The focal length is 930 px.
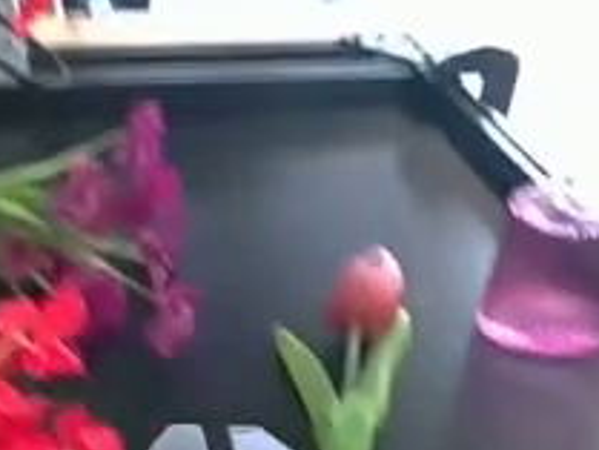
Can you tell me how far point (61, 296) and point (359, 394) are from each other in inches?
5.17

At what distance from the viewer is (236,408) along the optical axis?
0.39m

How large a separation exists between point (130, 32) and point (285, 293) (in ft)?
1.09

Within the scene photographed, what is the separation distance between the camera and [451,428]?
397mm

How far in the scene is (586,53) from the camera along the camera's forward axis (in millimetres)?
3281

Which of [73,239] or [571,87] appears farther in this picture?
[571,87]

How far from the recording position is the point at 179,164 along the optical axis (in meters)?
0.58

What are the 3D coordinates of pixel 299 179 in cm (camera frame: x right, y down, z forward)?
(-0.2, -2.7, 57.3)

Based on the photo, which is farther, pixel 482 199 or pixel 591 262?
pixel 482 199

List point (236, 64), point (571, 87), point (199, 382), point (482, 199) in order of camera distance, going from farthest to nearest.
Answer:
point (571, 87) → point (236, 64) → point (482, 199) → point (199, 382)

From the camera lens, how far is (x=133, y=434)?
365mm

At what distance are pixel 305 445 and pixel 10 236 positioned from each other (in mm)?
184

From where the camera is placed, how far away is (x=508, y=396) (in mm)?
421

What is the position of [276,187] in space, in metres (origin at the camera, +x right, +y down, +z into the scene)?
(-0.015, -0.021, 0.563)

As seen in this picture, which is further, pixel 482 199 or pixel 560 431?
pixel 482 199

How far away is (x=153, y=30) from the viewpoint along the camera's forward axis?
72.9cm

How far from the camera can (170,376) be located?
40.1 centimetres

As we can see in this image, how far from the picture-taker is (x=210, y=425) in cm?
37.7

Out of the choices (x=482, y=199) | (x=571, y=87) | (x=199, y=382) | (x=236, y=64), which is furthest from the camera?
(x=571, y=87)

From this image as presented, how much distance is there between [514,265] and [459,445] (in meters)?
0.09

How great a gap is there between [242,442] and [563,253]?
1.136 ft

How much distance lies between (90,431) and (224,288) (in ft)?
0.44

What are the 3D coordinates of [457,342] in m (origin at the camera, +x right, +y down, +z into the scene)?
(0.072, 0.056, 0.450)
